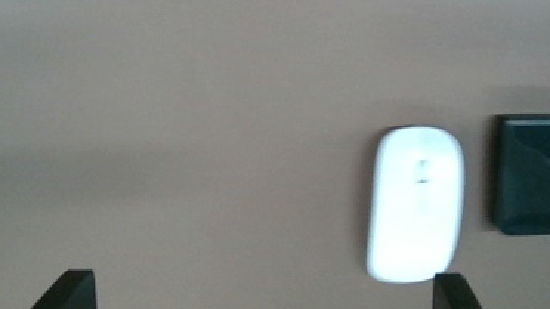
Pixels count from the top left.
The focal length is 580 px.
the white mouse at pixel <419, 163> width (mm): 60
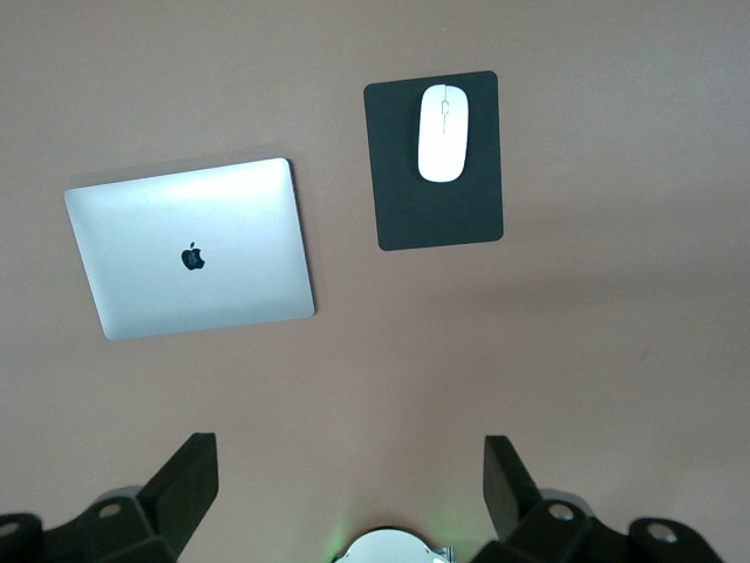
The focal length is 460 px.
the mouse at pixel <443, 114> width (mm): 58
